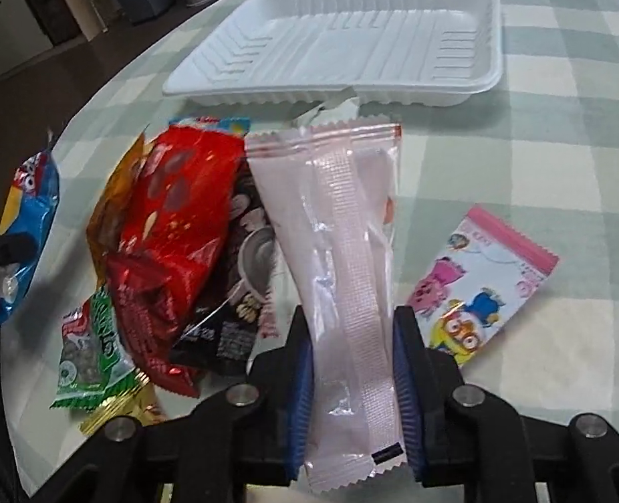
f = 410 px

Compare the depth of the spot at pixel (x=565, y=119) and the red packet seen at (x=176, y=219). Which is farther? The spot at pixel (x=565, y=119).
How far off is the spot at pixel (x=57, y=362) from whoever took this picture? Roughly 22.9 centimeters.
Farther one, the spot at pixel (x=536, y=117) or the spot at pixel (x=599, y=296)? The spot at pixel (x=536, y=117).
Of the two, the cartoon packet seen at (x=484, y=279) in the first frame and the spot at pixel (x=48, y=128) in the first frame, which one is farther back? The spot at pixel (x=48, y=128) in the first frame.
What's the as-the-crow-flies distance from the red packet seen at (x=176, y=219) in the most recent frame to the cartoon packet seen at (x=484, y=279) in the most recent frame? Roughly 13.5 centimeters.
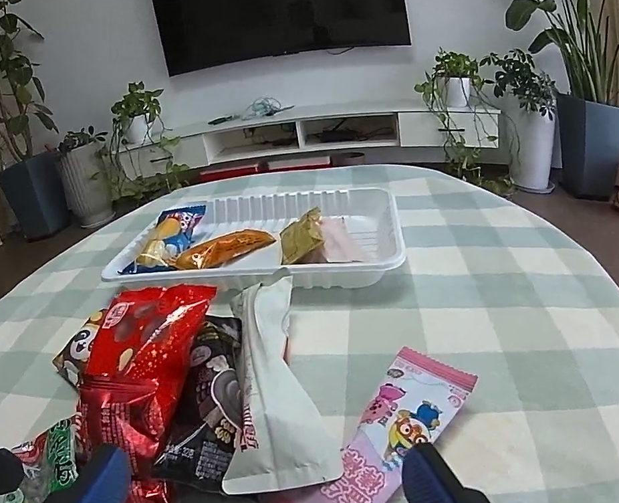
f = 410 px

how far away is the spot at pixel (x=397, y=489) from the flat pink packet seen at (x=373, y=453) Roughly 2.4 centimeters.
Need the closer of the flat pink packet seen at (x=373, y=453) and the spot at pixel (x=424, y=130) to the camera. The flat pink packet seen at (x=373, y=453).
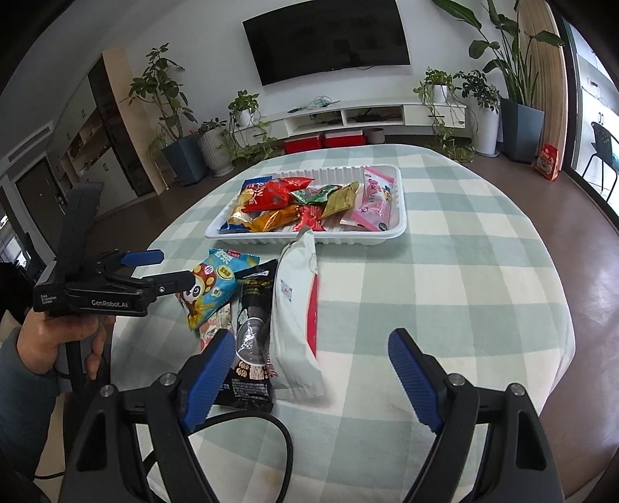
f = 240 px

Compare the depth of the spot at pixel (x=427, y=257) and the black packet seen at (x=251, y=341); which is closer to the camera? The black packet seen at (x=251, y=341).
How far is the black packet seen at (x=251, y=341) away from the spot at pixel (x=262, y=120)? Roughly 215.3 centimeters.
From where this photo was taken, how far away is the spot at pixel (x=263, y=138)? Roughly 181.0 centimeters.
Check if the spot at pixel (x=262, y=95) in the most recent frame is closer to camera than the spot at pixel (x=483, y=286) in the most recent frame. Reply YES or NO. NO.
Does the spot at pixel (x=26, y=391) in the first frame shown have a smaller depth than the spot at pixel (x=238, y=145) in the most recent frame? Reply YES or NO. YES.
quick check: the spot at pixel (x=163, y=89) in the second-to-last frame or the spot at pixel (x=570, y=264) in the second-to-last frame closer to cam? The spot at pixel (x=570, y=264) in the second-to-last frame.
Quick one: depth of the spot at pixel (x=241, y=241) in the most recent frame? Roughly 31.5 centimeters.
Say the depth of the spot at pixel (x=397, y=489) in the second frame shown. Roughly 16.2 centimeters.
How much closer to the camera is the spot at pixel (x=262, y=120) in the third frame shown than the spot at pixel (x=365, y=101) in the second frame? 40.1 centimeters.
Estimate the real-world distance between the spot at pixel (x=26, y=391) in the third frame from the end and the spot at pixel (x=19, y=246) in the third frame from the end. Roughly 9.8 centimeters.
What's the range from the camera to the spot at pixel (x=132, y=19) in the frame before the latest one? Roughly 196.8 centimeters.
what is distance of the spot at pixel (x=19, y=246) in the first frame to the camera Roughly 21.6 centimeters.
